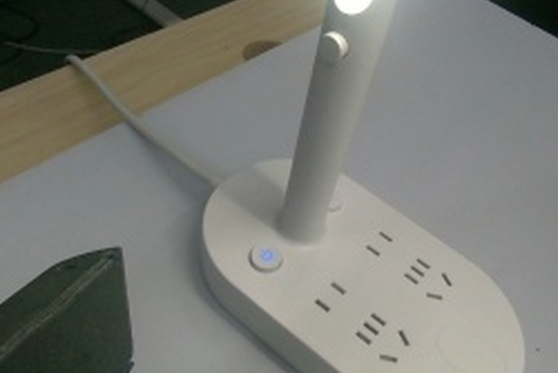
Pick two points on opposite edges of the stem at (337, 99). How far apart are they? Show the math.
True size ~ 2.2 cm
Opposite edges: (308, 90), (363, 108)
Size in the image = sqrt((363 - 308)**2 + (108 - 90)**2) = 58 px
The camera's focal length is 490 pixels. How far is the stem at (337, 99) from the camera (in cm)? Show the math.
Depth = focal length * true size / size in the image = 490 * 2.2 / 58 = 18.6 cm
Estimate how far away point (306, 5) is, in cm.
48.6
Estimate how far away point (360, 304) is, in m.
0.231
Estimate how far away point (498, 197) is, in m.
0.337
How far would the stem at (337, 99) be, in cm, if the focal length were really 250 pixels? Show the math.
Depth = focal length * true size / size in the image = 250 * 2.2 / 58 = 9.5 cm
